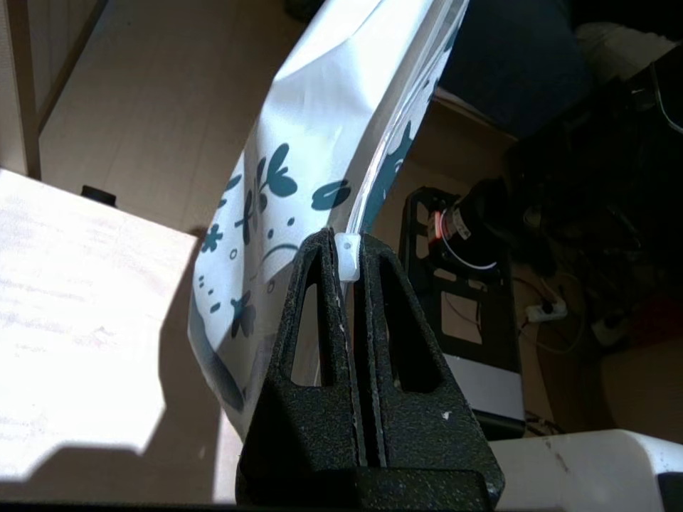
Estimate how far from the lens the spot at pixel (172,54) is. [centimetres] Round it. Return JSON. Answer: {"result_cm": 133}
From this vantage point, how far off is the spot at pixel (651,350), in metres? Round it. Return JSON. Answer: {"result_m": 1.55}
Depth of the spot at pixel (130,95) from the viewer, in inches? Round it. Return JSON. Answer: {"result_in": 47}
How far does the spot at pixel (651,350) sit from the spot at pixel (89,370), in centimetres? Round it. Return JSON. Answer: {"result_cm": 174}
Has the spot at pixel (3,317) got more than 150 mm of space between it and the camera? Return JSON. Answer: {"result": true}
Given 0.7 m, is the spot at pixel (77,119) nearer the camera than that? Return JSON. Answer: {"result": false}
